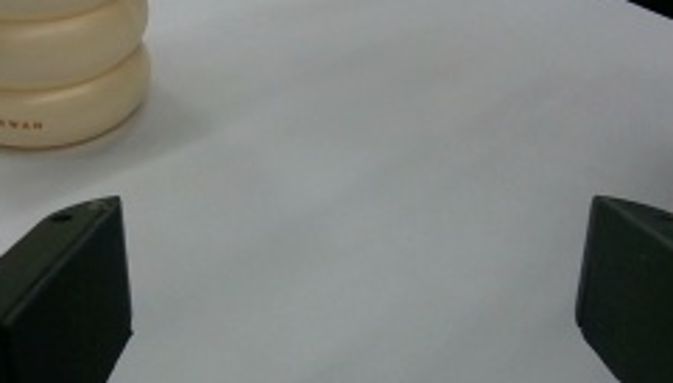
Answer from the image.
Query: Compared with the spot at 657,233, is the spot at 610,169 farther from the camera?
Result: yep
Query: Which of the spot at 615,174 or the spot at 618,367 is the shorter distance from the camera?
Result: the spot at 618,367
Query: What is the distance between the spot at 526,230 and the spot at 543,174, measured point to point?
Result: 5.1 cm
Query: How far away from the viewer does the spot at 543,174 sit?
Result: 33.1 cm
